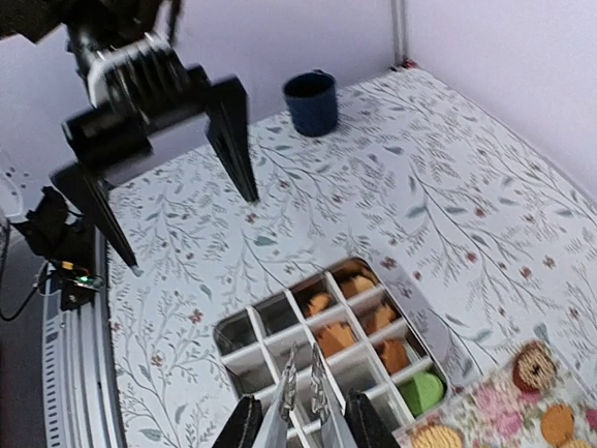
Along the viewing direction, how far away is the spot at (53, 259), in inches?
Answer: 18.0
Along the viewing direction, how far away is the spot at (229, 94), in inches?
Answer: 8.5
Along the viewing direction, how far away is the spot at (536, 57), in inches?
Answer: 16.1
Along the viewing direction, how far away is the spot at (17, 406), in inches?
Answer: 14.5
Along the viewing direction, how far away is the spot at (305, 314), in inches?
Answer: 14.4
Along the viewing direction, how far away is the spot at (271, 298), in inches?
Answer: 14.2
